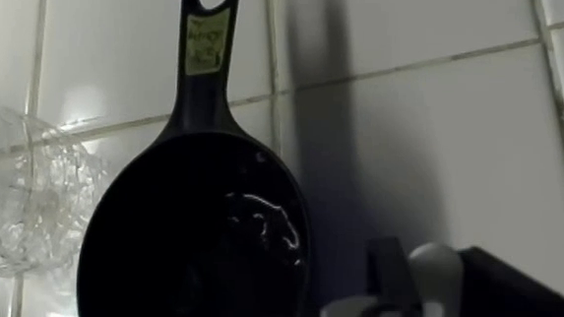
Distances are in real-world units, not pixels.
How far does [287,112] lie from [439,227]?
77mm

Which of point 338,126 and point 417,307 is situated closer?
point 417,307

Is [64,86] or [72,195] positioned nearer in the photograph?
[72,195]

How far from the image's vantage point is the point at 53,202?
0.923 ft

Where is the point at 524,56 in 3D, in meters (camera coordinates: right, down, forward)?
(0.088, -0.037, 0.263)

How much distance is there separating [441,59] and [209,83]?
3.47 inches

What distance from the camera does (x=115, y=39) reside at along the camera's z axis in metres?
0.33

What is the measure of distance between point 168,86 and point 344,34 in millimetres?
77

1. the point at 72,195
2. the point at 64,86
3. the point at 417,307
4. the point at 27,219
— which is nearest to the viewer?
the point at 417,307

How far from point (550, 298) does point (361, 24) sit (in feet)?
0.59

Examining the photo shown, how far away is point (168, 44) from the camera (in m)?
0.32

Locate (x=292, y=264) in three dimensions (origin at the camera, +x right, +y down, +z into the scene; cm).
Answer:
(0.4, 3.8, 25.9)

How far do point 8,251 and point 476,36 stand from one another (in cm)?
18.9

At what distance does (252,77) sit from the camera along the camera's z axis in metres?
0.30

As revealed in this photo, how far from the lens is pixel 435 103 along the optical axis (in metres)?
0.27

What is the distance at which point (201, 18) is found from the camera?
26.9cm

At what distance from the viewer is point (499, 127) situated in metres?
0.26

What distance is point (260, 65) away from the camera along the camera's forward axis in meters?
0.30

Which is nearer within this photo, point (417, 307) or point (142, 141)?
point (417, 307)

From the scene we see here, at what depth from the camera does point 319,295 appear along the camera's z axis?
25.2cm

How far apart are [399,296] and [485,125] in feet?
0.47

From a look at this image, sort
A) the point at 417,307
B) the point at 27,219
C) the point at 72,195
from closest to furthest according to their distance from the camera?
the point at 417,307
the point at 27,219
the point at 72,195

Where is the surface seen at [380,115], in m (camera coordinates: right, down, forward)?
(0.037, -0.016, 0.272)
